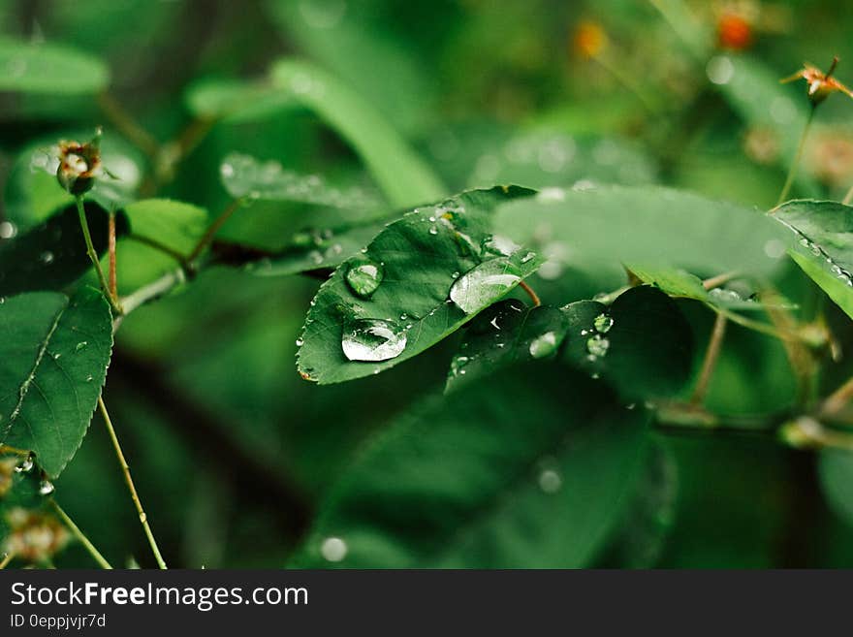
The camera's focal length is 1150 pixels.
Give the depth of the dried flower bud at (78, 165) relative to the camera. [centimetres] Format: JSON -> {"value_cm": 12.3}
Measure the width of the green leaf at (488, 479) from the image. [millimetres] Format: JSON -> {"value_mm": 21}
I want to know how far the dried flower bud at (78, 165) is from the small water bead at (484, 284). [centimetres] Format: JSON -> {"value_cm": 4.5}
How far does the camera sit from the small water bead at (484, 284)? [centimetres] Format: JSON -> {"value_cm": 12.0}
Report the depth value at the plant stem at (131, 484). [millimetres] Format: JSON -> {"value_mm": 124}
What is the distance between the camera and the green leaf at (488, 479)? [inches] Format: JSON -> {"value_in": 5.1}
